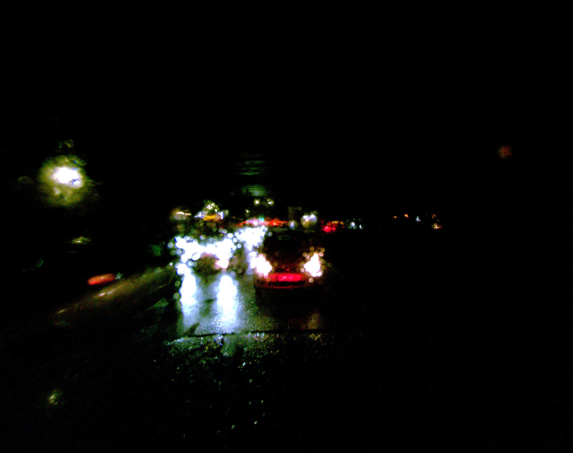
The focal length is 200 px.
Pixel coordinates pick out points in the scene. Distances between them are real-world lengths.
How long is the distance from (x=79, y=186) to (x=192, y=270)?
10.0m

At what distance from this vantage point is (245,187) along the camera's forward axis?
695 inches

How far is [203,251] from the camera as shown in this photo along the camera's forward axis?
8.09 meters

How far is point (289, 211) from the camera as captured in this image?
137ft

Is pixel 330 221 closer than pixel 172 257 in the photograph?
No

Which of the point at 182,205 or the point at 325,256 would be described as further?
the point at 182,205

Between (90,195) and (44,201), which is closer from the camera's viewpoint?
(44,201)

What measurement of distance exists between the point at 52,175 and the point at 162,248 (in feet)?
37.5

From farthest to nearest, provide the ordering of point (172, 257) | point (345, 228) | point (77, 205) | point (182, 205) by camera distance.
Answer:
point (345, 228)
point (182, 205)
point (77, 205)
point (172, 257)

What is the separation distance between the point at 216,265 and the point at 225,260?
409 millimetres

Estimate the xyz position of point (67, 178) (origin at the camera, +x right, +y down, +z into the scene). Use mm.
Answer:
(-12060, -2760, 11029)

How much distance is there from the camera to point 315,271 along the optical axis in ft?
16.0

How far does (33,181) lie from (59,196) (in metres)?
1.26

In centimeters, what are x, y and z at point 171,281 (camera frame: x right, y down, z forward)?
(-240, 108, 415)

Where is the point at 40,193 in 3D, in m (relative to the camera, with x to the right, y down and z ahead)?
(-12.01, -1.72, 9.78)

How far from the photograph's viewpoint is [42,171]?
9.88 m

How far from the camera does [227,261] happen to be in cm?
849

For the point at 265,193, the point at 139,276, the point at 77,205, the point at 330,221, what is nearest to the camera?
the point at 139,276

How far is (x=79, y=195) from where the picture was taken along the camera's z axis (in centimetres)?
1168

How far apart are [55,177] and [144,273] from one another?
12399 millimetres

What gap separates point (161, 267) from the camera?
4.04 meters

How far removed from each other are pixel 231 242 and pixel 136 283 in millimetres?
6274

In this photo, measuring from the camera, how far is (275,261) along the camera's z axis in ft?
15.7
